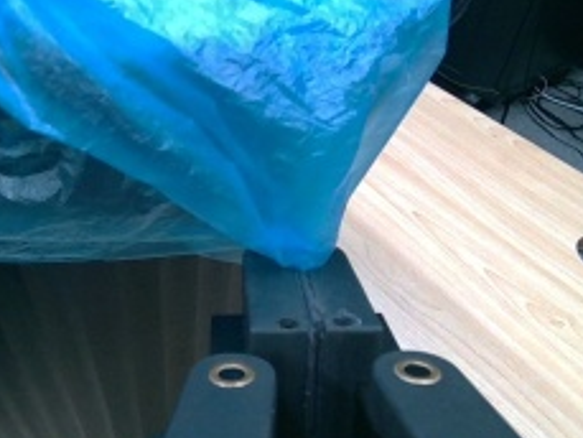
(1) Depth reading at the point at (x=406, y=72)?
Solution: 9.3 centimeters.
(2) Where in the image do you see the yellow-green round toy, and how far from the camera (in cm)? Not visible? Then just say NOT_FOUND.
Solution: NOT_FOUND
